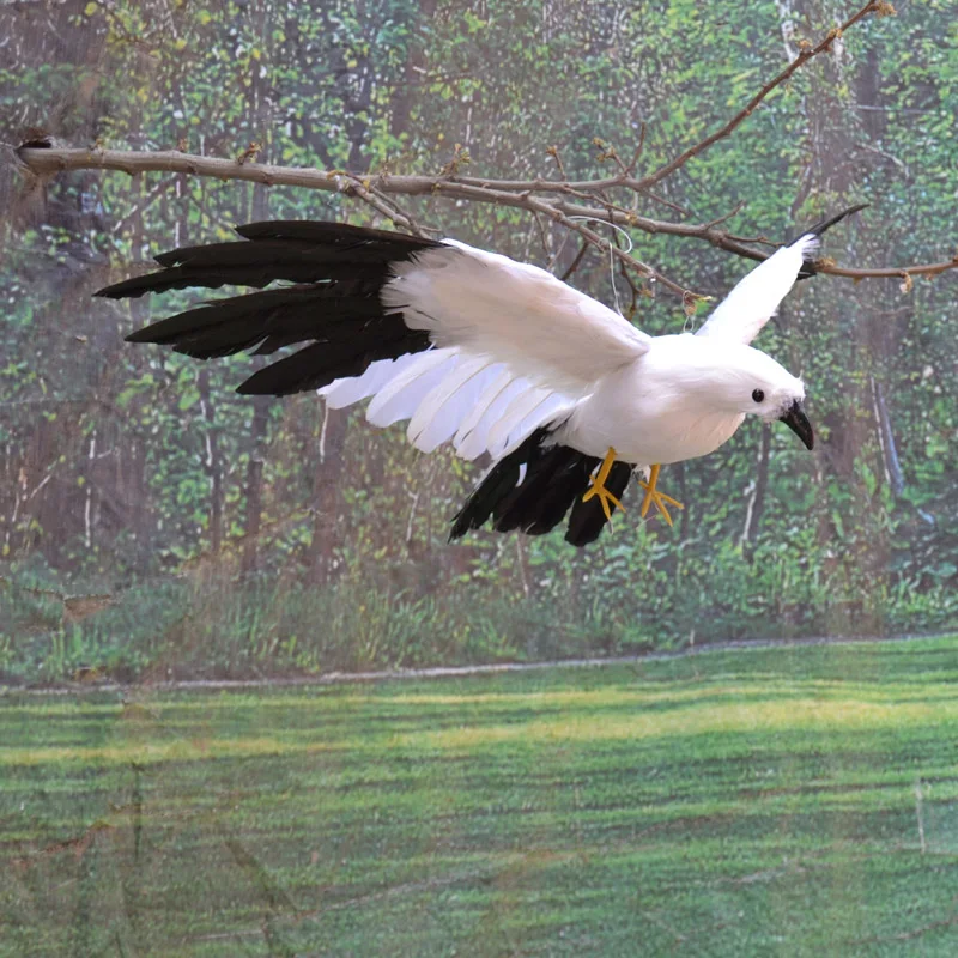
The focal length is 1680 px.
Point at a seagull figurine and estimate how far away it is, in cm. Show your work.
Position in the image: (486, 362)
Edge pixels: (103, 290), (810, 428)
Size in pixels = √((810 − 103)² + (428 − 290)²) = 720 px
True size ≈ 38.0 cm
Depth = focal length × true size / size in pixels = 1680 × 38.0 / 720 = 88.7 cm
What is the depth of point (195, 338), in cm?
84.7
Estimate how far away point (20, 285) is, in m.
1.324
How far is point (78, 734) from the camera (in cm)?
130.8
